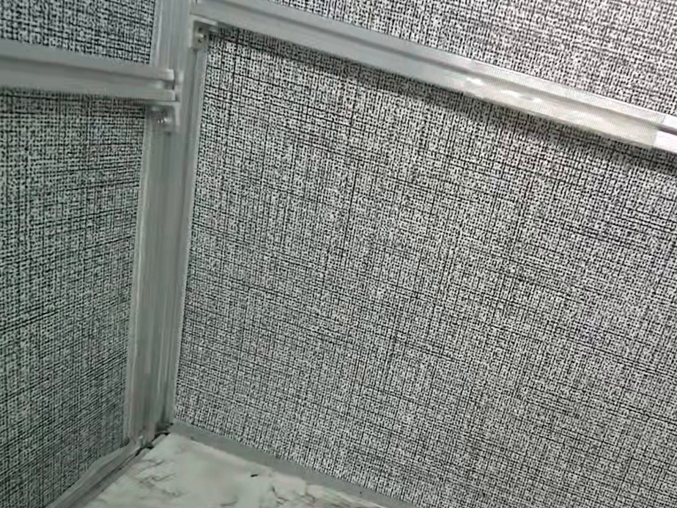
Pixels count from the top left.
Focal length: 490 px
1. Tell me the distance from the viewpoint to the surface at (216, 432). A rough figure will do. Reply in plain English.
The surface at (216, 432) appears at a camera distance of 66 centimeters.
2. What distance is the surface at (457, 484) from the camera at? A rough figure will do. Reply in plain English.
The surface at (457, 484) appears at a camera distance of 58 centimeters.
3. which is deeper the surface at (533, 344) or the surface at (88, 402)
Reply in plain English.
Of the surface at (533, 344) and the surface at (88, 402), the more distant from the viewpoint is the surface at (88, 402).
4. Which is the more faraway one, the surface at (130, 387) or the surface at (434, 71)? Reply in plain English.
Between the surface at (130, 387) and the surface at (434, 71), the object deeper in the scene is the surface at (130, 387).
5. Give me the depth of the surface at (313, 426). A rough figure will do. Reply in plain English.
Seen from the camera, the surface at (313, 426) lies at a depth of 62 centimeters.
